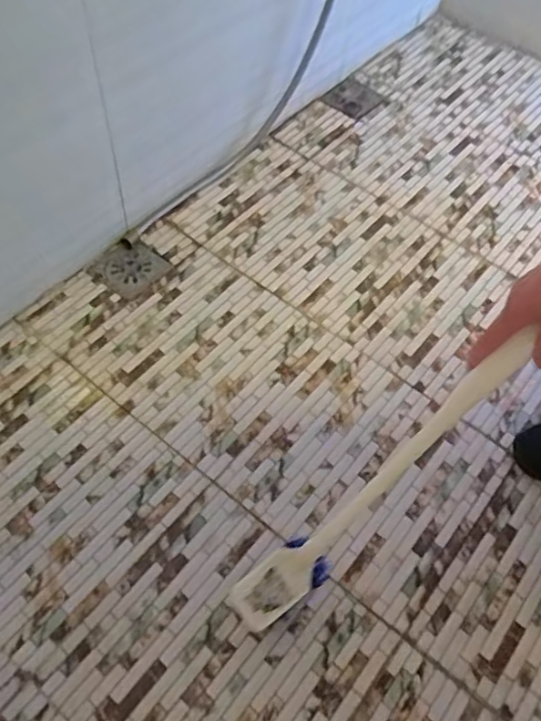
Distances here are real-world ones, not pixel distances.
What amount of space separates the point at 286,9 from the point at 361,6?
0.25 meters

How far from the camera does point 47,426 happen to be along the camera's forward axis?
0.87 m

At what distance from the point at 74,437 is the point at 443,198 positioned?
785 millimetres

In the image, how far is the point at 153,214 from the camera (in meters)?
1.06

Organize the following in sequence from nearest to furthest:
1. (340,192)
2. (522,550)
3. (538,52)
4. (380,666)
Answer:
1. (380,666)
2. (522,550)
3. (340,192)
4. (538,52)

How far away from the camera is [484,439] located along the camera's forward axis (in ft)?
2.86

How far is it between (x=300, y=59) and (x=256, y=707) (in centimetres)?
103.3

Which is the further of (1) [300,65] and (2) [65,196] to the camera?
(1) [300,65]

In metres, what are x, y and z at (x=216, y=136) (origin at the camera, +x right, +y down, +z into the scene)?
(-0.096, -0.398, 1.096)

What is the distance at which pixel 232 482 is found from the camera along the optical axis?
830mm

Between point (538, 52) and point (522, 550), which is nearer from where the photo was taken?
point (522, 550)

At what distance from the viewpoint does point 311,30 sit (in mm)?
1100

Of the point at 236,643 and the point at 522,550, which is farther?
the point at 522,550

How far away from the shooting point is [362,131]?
1.25 meters

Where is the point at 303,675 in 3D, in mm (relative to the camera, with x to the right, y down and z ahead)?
(38, 364, 707)

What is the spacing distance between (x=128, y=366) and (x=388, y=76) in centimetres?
90.8

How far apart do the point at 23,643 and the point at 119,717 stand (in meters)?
0.14

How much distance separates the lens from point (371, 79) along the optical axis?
1355 mm

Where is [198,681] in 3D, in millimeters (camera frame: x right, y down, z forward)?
(-82, 364, 697)

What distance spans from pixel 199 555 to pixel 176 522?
0.05 meters

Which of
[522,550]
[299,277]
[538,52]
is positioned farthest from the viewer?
[538,52]

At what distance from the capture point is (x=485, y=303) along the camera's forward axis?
3.379ft

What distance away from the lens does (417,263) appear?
106.1 cm
